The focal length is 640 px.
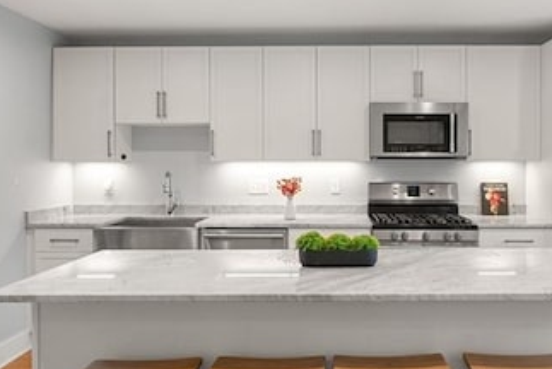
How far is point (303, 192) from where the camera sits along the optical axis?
17.9 feet

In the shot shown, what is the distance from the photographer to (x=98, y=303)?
2.49 meters

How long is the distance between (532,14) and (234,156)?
2511 mm

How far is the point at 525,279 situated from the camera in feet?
7.83

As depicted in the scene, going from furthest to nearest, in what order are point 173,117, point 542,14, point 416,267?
1. point 173,117
2. point 542,14
3. point 416,267

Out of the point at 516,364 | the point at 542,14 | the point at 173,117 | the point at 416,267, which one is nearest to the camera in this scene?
the point at 516,364

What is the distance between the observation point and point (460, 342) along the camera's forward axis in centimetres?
243

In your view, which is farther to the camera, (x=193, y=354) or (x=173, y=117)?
(x=173, y=117)

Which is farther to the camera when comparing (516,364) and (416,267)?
(416,267)

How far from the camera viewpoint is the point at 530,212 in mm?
5182

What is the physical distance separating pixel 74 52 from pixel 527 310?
165 inches

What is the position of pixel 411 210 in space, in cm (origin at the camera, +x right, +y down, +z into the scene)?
(114, 22, 529)

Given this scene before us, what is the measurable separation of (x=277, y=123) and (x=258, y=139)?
0.64 feet

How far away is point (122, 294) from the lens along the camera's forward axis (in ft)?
7.47

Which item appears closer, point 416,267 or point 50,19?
point 416,267

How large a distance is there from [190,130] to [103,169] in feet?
2.74

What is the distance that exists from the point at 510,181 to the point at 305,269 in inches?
125

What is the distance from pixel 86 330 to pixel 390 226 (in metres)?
2.71

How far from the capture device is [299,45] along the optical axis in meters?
5.25

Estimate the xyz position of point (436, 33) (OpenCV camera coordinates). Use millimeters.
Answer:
(1328, -1246, 5137)

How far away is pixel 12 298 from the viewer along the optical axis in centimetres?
232

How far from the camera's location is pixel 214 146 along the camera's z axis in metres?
5.19

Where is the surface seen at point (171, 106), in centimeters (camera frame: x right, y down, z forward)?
(-83, -63, 524)
